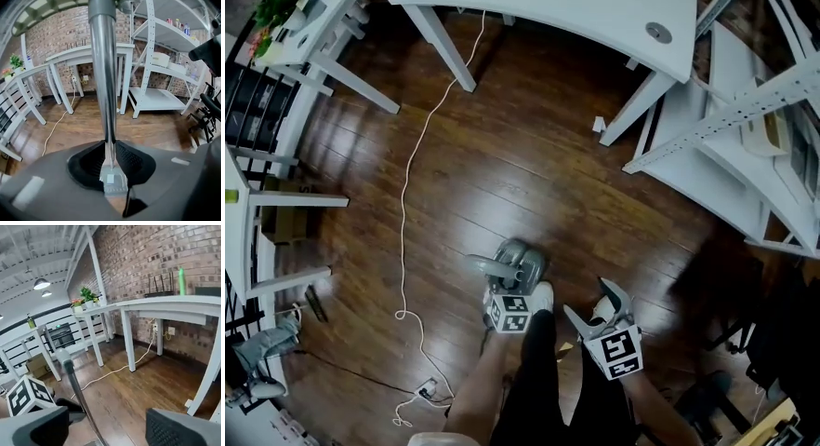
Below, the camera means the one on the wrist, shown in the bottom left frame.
What depth would a depth sensor at the camera report for pixel (28, 284)? (Unit: inches) Answer: 156.9 inches
Quick one: pixel (189, 394) or pixel (95, 313), which is farther out from the camera? Answer: Pixel (95, 313)
Estimate the camera's range to pixel (73, 397). (Unit: inches) Answer: 34.3 inches
How far into the scene is pixel (107, 436), counting from the camera? (Unit: inches) Answer: 18.8 inches
Less than 30 inches from the camera: is that where pixel (123, 288) is? True or false? Answer: False
Camera-to-pixel (28, 286) range? (Unit: inches) Answer: 158.5 inches
Estimate the real-world distance between pixel (28, 284) and pixel (73, 397). (Unit: inches) Answer: 223.1 inches
